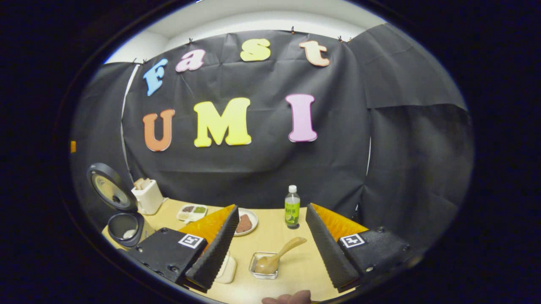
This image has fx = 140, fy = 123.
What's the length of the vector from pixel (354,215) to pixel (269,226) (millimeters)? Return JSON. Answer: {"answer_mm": 707}
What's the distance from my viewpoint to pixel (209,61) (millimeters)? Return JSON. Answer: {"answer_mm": 638}
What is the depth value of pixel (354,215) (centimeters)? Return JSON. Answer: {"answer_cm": 78.2}
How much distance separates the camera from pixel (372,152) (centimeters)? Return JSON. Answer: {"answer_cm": 68.4}
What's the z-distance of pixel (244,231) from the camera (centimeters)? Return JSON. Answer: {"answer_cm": 47.2}
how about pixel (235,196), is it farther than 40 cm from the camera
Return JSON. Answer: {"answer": true}
